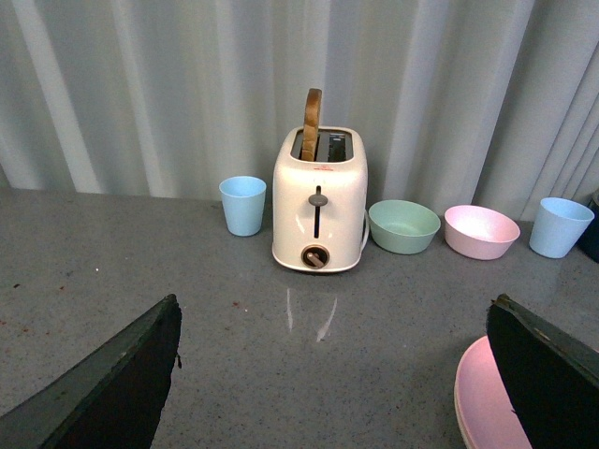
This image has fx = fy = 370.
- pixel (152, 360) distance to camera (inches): 3
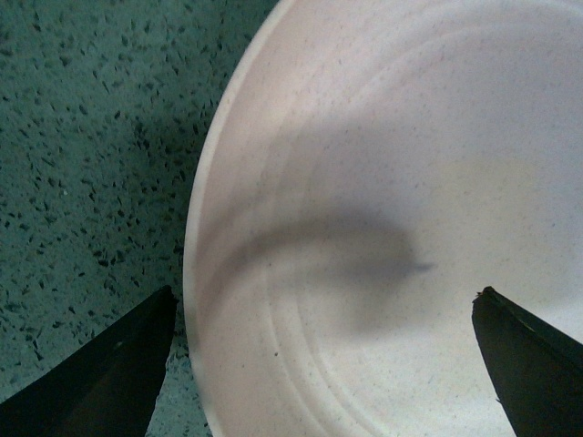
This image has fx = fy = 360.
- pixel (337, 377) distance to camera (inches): 5
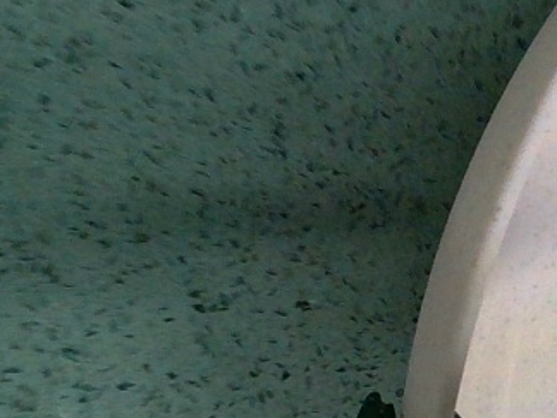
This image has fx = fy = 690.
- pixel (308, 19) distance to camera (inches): 6
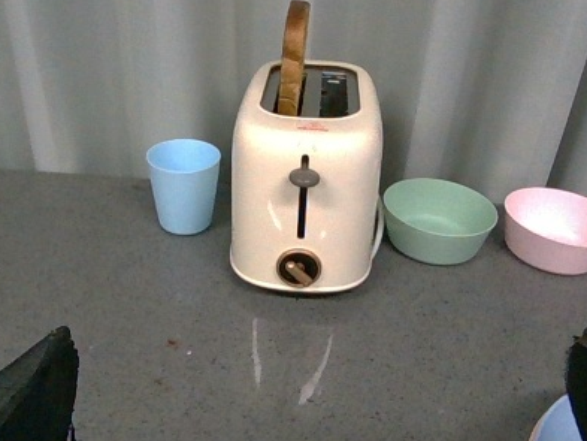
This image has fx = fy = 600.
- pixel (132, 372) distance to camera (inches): 18
